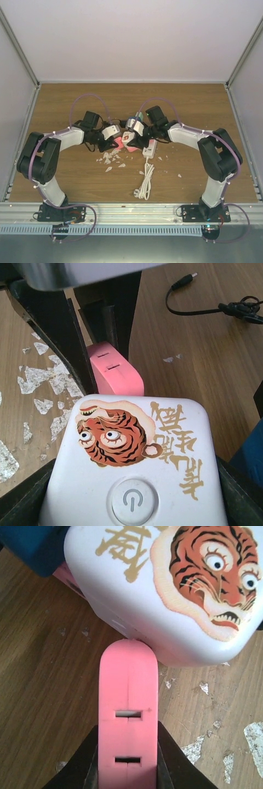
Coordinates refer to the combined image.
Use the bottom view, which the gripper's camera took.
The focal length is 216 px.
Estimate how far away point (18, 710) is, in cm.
12.2
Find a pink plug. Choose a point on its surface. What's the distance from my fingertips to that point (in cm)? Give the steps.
Where the fingertips would meet: at (127, 737), depth ~ 9.5 cm
Pink plug: at (128, 707), depth ~ 5.8 cm
Forward = object depth - fingertip depth = 5.8 - 9.5 = -3.7 cm
Right of the fingertips ~ 0.0 cm
Down from the fingertips ~ -2.1 cm
Total distance = sqrt(forward**2 + right**2 + down**2) = sqrt((-3.7)**2 + 0.0**2 + (-2.1)**2) = 4.3 cm
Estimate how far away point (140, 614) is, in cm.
5.5
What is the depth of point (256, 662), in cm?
16.0
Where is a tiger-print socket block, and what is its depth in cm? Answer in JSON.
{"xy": [171, 591], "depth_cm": 5.4}
